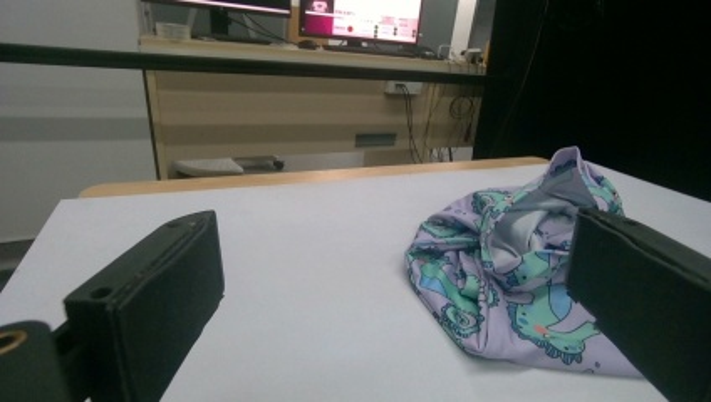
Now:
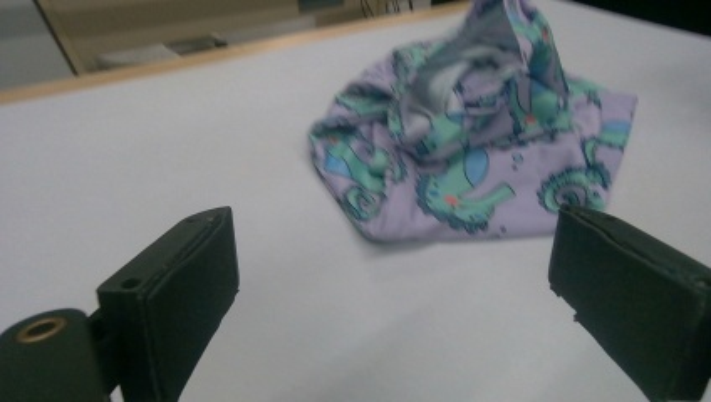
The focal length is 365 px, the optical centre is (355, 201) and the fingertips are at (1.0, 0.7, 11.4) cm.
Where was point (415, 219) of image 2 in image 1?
[514, 341]
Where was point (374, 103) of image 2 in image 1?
[457, 234]
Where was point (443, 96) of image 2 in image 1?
[527, 236]
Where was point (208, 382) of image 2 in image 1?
out of view
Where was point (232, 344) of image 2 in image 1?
out of view
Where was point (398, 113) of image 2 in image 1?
[486, 245]
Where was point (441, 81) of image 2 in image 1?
[524, 223]
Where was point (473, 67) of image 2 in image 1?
[548, 216]
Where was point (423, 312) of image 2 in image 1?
out of view
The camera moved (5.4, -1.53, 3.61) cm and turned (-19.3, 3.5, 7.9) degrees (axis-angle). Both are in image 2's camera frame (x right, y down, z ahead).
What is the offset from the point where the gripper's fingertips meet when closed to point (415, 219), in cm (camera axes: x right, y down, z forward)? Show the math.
Same point in image 1: (514, 341)
Lens distortion: small
Corrected for the turn = (514, 341) rotated by (19.3, -3.5, -7.9) degrees = (488, 191)
Disparity in x = 488 - 415 = 73 px
Pixels from centre = 488 - 355 = 133 px
Depth = (focal length * move right - pixels from centre * move ahead) / disparity = (365 * 5.4 - 133 * 3.61) / 73 = (1971 - 480.13) / 73 = 1490.87 / 73 = 20.4 cm
Right of the camera = (x - centre x) * depth / focal length = (415 - 355) * 20.4 / 365 = 3.4 cm
Down from the camera = (y - centre y) * depth / focal length = (219 - 201) * 20.4 / 365 = 1.0 cm
From the fingertips = (right, down, depth) - fingertips = (3.4, 1.0, 20.4) - (1.0, 0.7, 11.4) = (2.4, 0.3, 9.0) cm
Between the fingers? no
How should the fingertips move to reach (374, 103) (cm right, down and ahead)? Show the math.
Same point in image 1: (457, 234)
Lens distortion: small
Corrected for the turn = (457, 234) rotated by (19.3, -3.5, -7.9) degrees = (431, 97)
Disparity in x = 431 - 374 = 57 px
Pixels from centre = 431 - 355 = 76 px
Depth = (focal length * move right - pixels from centre * move ahead) / disparity = (365 * 5.4 - 76 * 3.61) / 57 = (1971 - 274.36) / 57 = 1696.64 / 57 = 29.8 cm
Right of the camera = (x - centre x) * depth / focal length = (374 - 355) * 29.8 / 365 = 1.6 cm
Down from the camera = (y - centre y) * depth / focal length = (103 - 201) * 29.8 / 365 = -8.0 cm
From the fingertips = (right, down, depth) - fingertips = (1.6, -8.0, 29.8) - (1.0, 0.7, 11.4) = (0.6, -8.7, 18.4) cm
Between the fingers? no
